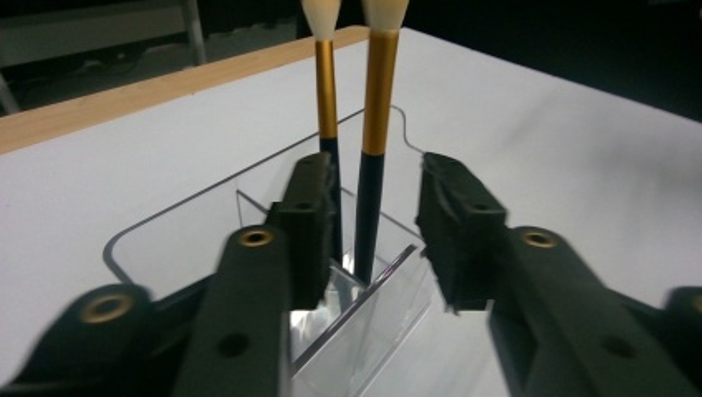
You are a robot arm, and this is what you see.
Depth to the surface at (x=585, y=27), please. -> 71.0 cm or so.
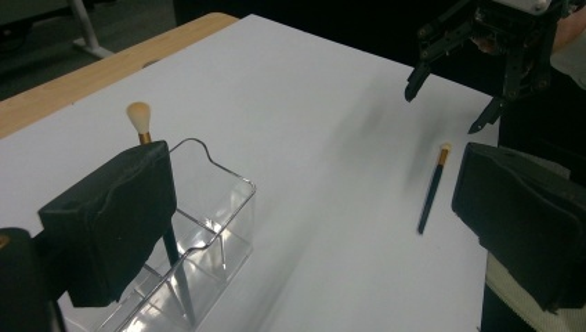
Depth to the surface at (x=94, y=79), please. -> 44.9 cm or so.
